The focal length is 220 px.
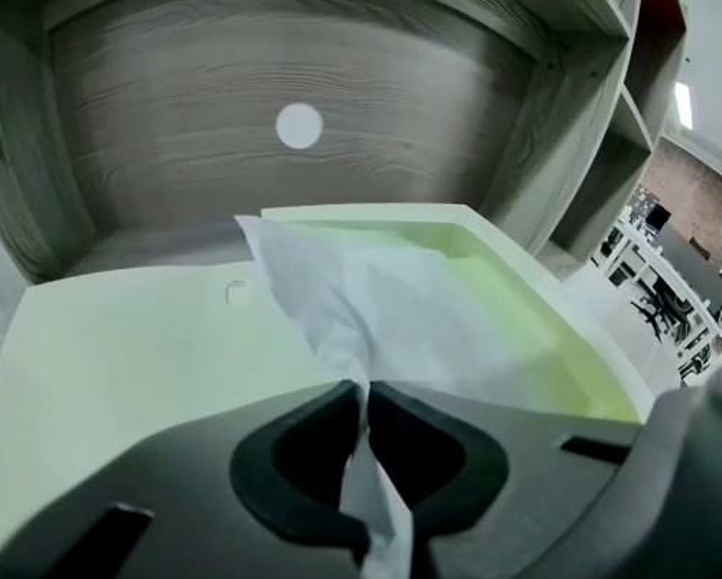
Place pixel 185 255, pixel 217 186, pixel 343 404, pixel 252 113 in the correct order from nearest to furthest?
pixel 343 404, pixel 252 113, pixel 217 186, pixel 185 255

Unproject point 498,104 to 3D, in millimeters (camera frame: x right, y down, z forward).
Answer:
(197, -263, 220)

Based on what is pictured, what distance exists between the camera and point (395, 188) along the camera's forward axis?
0.291 metres

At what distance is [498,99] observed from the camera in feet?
0.699

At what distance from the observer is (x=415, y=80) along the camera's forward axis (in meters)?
0.190

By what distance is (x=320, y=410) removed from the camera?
78mm

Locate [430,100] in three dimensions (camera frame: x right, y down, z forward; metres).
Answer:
(0.087, -0.235, 0.210)

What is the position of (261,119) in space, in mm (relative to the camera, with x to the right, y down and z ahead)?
(-110, -184, 187)

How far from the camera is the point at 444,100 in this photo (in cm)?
21.2

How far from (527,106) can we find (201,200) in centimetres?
47.6

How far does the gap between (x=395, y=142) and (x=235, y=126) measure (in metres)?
0.193

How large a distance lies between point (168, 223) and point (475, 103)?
446 millimetres

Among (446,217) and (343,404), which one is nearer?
(343,404)

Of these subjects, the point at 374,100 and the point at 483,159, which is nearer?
the point at 374,100

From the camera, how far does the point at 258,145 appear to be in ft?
0.675

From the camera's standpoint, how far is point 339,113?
20.5 centimetres

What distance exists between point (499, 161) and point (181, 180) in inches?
18.22

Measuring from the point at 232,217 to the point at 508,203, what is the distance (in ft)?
1.344

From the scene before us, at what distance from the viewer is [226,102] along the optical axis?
0.162 m

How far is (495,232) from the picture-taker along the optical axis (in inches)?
8.48

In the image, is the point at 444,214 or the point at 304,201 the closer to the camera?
the point at 444,214

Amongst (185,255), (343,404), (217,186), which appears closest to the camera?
(343,404)

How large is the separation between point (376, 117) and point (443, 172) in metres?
0.131
